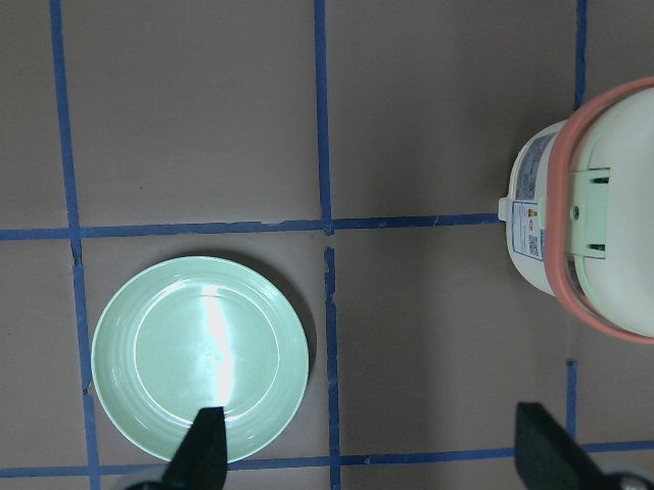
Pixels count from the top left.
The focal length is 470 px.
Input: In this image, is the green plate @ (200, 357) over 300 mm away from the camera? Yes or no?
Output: yes
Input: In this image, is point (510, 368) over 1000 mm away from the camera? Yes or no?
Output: no
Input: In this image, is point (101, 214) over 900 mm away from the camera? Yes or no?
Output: no
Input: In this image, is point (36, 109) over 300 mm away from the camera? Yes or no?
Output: yes
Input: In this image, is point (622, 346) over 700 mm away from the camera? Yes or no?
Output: no
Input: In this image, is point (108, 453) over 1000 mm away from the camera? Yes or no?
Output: no
